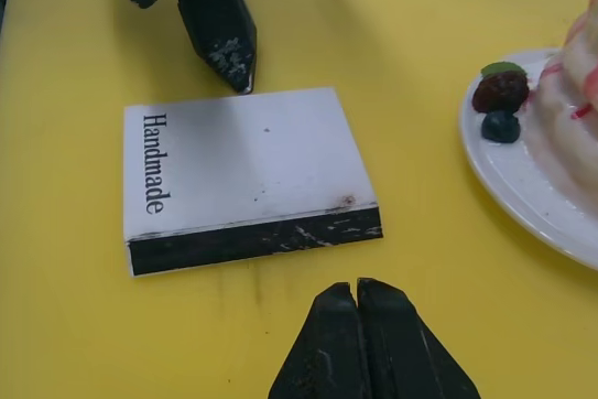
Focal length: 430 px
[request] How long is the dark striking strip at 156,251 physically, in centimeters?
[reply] 8.2
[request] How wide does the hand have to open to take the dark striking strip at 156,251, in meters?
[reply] 0.010
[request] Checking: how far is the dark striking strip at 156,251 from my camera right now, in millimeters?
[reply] 135
